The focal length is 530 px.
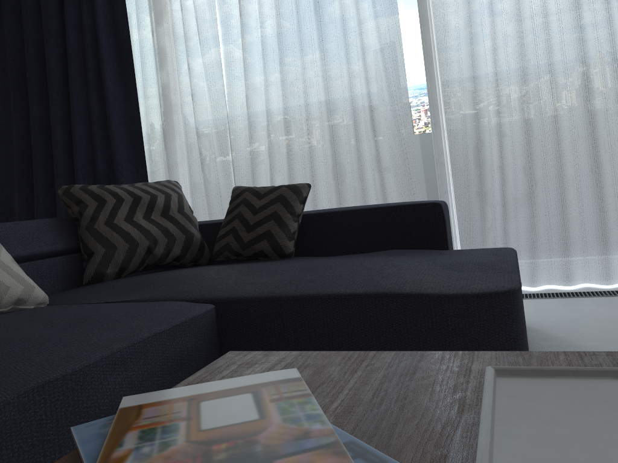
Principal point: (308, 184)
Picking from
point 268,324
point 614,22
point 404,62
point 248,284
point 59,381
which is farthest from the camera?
point 404,62

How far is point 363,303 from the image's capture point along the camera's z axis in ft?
4.78

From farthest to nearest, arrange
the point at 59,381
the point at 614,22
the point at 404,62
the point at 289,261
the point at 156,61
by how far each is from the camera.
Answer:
the point at 156,61
the point at 404,62
the point at 614,22
the point at 289,261
the point at 59,381

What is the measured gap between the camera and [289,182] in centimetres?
310

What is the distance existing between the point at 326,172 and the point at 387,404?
254 centimetres

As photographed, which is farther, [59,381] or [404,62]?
[404,62]

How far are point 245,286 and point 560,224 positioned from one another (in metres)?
1.69

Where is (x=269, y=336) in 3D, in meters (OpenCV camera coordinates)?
(-0.12, 0.45, 1.56)

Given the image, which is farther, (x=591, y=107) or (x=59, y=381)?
(x=591, y=107)

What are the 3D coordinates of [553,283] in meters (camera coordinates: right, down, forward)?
(1.20, 0.49, 2.62)

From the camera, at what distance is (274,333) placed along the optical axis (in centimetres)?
155

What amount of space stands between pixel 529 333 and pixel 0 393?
1.67m

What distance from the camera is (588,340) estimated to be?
1.78 m

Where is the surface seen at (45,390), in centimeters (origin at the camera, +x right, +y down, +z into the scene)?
(-48, 38, 98)

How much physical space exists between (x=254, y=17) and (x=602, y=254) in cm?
229

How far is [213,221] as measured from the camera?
261 cm

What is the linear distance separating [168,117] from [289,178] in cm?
93

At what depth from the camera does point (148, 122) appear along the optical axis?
346 centimetres

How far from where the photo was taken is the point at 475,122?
2.68 m

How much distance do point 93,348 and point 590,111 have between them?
2.35 metres

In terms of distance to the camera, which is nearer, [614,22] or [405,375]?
[405,375]

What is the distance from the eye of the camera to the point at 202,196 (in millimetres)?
3375

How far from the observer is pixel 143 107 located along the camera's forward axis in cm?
352
